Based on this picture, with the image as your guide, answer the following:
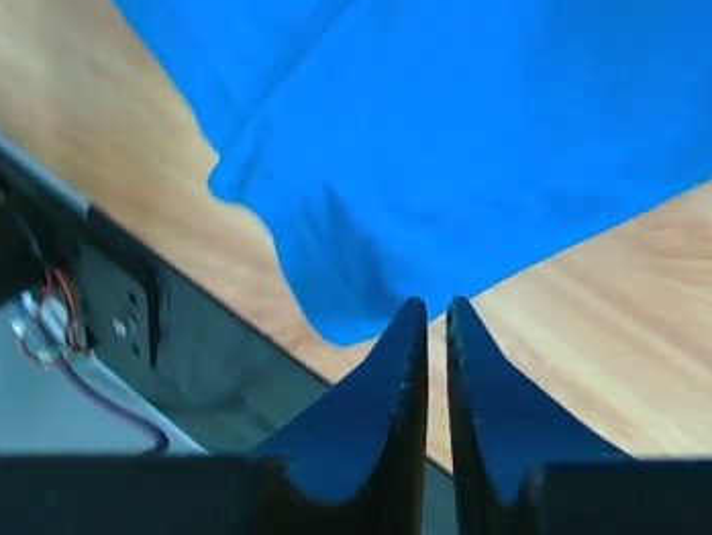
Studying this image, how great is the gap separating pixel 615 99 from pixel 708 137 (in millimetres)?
24

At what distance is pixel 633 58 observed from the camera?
0.177m

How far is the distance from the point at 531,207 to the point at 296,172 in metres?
0.087

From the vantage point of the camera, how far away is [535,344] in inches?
10.00

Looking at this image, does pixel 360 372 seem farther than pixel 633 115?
No

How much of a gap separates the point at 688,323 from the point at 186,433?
0.315m

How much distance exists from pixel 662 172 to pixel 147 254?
263mm

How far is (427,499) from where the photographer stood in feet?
1.115

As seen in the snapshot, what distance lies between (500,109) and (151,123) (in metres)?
0.172

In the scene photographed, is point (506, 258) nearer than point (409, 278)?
Yes

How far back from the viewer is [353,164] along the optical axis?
258 mm

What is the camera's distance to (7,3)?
0.354 metres

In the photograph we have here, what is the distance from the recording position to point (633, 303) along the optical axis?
22.0 cm

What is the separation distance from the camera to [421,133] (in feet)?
0.763

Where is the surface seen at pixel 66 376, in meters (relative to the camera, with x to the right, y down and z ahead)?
(-0.174, 0.065, 0.504)

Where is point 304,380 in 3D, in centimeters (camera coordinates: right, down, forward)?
(-2.1, 4.9, 35.4)

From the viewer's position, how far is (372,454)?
7.9cm

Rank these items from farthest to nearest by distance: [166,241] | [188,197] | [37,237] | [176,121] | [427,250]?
[37,237] → [166,241] → [188,197] → [176,121] → [427,250]

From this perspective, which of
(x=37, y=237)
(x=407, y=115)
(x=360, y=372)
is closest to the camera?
(x=360, y=372)

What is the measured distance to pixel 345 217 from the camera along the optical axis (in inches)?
10.77

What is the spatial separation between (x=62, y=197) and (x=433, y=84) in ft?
0.848

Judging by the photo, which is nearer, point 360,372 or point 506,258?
point 360,372

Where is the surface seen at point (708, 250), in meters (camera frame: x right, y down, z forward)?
(0.091, -0.004, 0.196)
